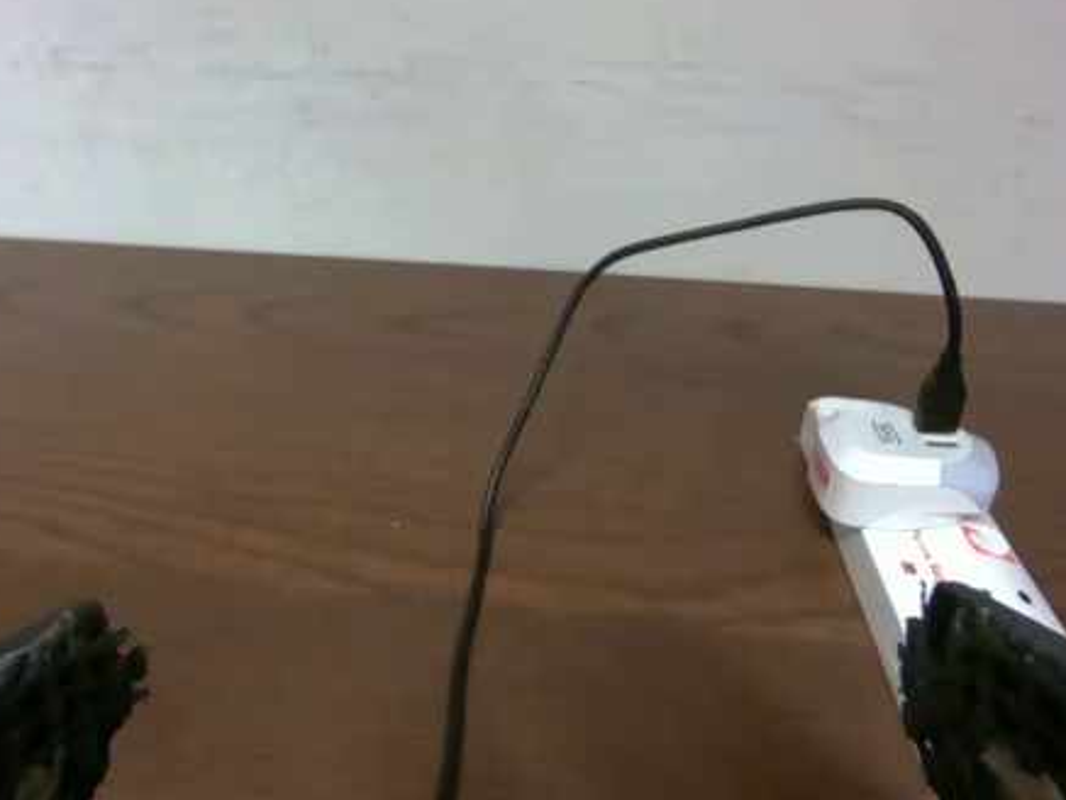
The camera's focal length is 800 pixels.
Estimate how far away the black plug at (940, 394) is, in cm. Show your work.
Actual size ≈ 3.1 cm
Edges: (940, 357), (940, 432)
Size in pixels = 432 - 357 = 75 px
Distance from the camera = focal length × actual size / size in pixels = 800 × 3.1 / 75 = 33.1 cm
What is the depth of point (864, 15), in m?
0.508
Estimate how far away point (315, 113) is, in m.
0.579
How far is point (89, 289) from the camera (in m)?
0.583
